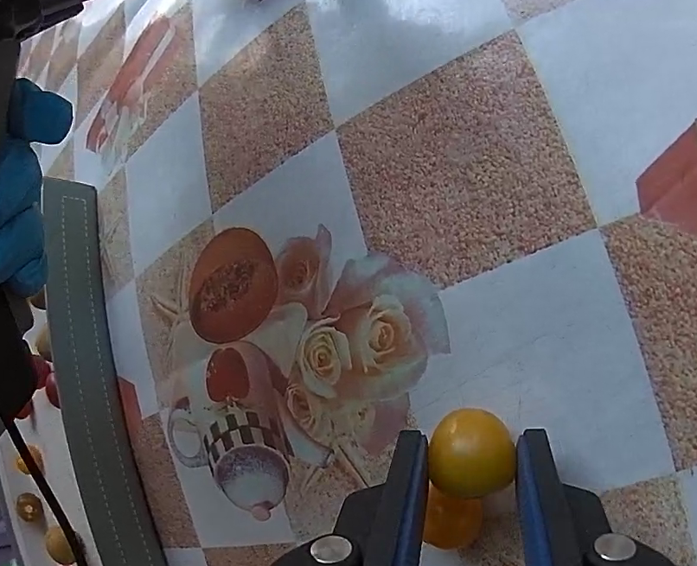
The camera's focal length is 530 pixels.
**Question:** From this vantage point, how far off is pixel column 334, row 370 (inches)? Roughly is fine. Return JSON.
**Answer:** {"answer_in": 7}

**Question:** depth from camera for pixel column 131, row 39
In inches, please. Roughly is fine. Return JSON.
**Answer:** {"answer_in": 11}

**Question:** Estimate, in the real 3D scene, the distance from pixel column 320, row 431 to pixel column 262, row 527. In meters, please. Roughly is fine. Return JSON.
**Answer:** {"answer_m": 0.05}

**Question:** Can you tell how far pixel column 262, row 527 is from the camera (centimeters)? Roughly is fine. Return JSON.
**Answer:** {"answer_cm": 19}

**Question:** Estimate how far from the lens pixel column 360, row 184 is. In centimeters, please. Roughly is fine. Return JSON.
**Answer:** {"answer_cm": 16}

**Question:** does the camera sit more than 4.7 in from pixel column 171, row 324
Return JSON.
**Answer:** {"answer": true}

